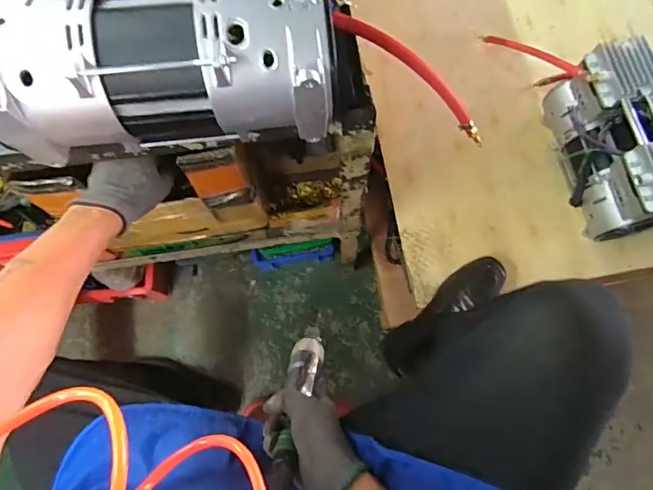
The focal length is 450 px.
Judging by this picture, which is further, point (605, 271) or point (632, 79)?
point (605, 271)

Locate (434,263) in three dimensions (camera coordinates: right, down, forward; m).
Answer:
(0.207, 0.036, 0.849)

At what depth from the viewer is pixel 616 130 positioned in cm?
75.0

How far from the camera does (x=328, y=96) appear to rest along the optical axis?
39.1 centimetres

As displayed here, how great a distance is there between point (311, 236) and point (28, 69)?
1.841 ft

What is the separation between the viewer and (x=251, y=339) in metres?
1.165

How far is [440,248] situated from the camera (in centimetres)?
85.3

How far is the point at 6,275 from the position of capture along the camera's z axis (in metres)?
0.402

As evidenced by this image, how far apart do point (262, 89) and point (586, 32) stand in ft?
2.875

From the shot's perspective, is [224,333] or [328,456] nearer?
[328,456]

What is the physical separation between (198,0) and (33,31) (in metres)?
0.127

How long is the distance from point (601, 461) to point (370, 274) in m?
0.751

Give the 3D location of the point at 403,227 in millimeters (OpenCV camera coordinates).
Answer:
(150, -34, 862)

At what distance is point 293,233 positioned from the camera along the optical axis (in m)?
0.871

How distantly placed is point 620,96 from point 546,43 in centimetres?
32.6

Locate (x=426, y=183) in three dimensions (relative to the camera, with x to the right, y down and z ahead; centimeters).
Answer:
(19.6, -12.1, 87.0)

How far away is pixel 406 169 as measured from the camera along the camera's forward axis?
865 mm

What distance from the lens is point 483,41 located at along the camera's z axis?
937mm

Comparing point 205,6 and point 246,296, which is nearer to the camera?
point 205,6

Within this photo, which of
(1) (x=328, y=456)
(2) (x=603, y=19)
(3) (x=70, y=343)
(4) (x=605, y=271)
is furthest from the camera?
(3) (x=70, y=343)

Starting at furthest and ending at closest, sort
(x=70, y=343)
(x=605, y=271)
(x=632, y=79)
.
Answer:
(x=70, y=343) → (x=605, y=271) → (x=632, y=79)

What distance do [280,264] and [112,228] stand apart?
70.1 centimetres

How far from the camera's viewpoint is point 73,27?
1.182ft
